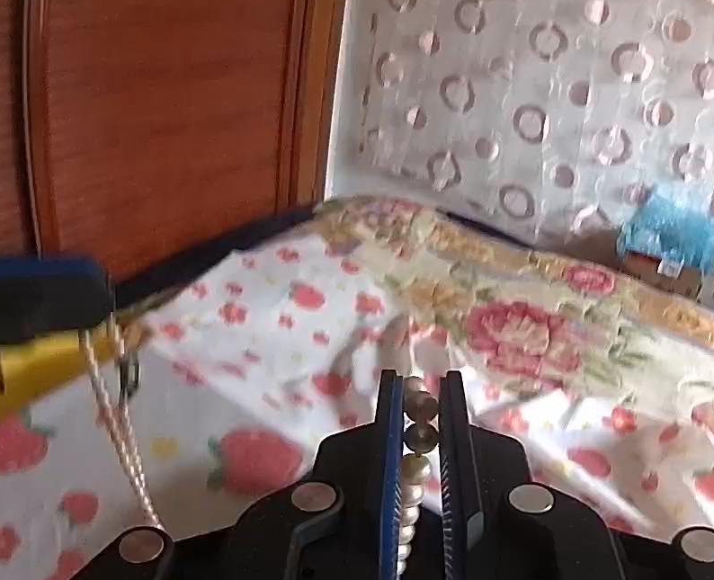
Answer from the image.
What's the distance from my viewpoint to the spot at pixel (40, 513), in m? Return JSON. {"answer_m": 0.358}
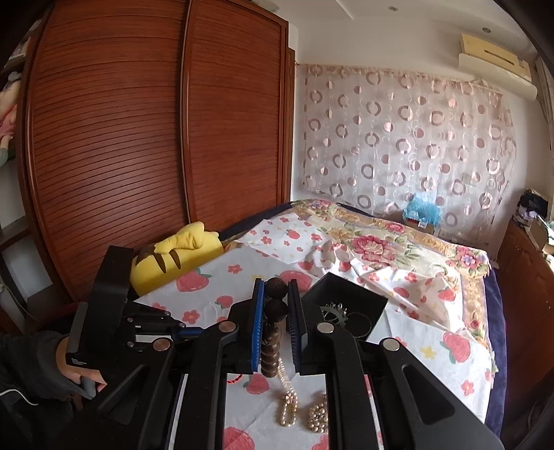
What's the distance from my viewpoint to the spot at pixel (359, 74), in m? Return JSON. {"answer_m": 1.539}
